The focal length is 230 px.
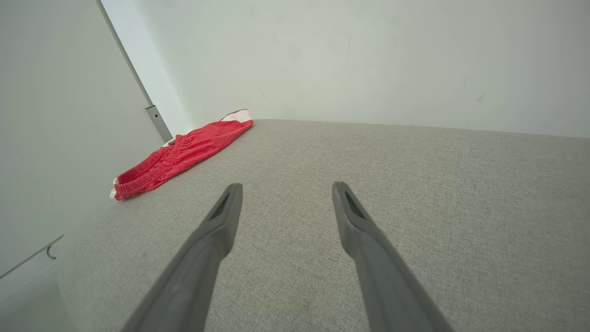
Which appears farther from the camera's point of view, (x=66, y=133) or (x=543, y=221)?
(x=66, y=133)

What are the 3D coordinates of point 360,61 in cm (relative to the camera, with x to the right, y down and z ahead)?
(15.0, -28.3, 51.5)

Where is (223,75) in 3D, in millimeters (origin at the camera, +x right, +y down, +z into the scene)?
(-255, -386, 802)

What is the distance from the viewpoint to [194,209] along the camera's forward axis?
0.303 meters

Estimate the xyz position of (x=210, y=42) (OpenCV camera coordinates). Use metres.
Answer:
(-0.283, -0.476, 0.747)

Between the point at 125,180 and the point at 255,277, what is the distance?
337mm

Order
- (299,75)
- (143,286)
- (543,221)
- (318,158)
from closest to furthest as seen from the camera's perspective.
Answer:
(543,221) < (143,286) < (318,158) < (299,75)

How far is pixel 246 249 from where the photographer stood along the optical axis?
224mm

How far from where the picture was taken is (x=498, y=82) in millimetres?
394

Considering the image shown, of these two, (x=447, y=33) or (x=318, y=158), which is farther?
(x=447, y=33)

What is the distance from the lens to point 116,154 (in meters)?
0.921

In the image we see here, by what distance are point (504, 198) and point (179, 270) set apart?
251mm

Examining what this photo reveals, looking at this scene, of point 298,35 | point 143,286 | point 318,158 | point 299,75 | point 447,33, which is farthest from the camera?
point 299,75

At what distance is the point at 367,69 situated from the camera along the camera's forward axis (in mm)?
516

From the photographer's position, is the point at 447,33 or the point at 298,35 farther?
the point at 298,35

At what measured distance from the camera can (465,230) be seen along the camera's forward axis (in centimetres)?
17.7

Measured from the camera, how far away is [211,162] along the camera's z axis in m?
0.404

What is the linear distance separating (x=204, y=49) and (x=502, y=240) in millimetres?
934

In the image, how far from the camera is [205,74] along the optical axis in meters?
0.856

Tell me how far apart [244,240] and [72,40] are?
103.9 centimetres

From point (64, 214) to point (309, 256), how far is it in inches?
43.06

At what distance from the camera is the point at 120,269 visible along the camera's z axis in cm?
26.8

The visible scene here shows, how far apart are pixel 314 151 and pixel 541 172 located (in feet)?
0.819
